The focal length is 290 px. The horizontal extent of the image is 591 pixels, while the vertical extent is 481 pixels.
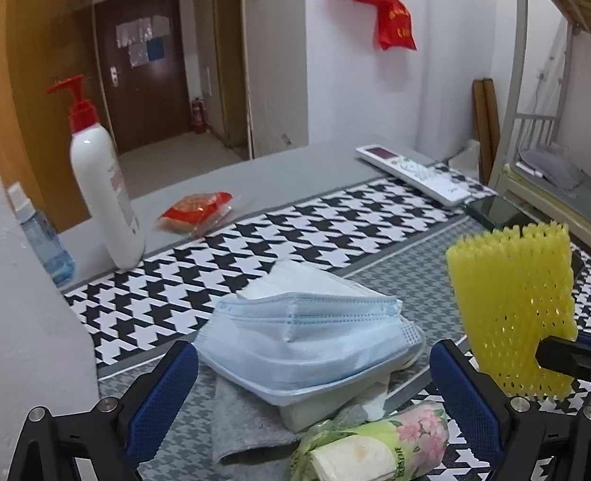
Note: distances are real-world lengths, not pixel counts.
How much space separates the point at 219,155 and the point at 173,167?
452 millimetres

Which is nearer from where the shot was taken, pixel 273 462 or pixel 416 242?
pixel 273 462

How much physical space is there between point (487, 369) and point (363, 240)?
17.3 centimetres

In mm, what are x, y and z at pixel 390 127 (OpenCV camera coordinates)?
(521, -639, 1497)

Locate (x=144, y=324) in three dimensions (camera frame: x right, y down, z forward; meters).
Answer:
(-0.128, 0.068, 0.214)

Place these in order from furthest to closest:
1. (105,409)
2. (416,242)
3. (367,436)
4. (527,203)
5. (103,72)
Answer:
(103,72), (527,203), (416,242), (367,436), (105,409)

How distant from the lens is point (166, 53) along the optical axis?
2714 mm

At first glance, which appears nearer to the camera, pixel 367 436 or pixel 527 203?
pixel 367 436

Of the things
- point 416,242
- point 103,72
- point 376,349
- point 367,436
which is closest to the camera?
point 367,436

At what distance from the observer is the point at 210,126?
3.156 metres

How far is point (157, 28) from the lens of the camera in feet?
8.122

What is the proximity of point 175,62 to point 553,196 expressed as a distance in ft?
12.346

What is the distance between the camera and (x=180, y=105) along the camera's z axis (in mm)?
3177

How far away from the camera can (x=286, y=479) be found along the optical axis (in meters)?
0.106

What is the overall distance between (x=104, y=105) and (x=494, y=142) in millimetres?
3948

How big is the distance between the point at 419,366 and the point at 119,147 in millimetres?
3877

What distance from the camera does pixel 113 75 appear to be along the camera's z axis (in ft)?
8.322

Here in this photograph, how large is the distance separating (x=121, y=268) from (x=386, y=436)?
27.8 centimetres

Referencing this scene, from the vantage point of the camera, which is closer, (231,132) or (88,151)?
(88,151)

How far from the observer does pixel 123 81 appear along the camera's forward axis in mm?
2640

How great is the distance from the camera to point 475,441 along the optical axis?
0.060 m

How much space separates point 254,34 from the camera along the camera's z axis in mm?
1434

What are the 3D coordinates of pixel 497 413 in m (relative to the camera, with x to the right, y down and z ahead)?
(0.055, 0.047, 0.056)
